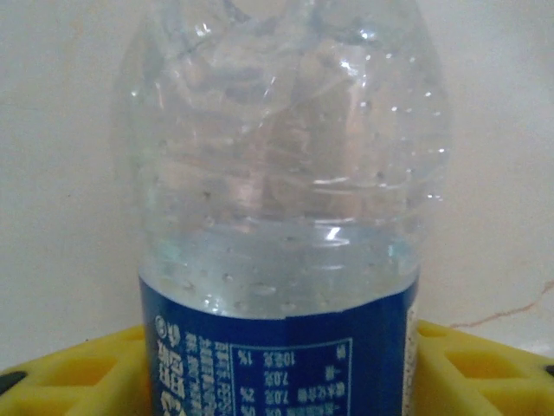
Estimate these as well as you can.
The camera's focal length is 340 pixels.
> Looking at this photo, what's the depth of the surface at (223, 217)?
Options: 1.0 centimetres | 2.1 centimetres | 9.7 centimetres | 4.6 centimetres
9.7 centimetres
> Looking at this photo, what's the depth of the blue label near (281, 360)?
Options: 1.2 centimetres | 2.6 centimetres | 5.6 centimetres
5.6 centimetres
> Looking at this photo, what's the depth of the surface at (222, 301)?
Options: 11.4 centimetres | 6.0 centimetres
6.0 centimetres
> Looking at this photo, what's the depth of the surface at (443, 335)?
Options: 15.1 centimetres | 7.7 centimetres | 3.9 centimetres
7.7 centimetres
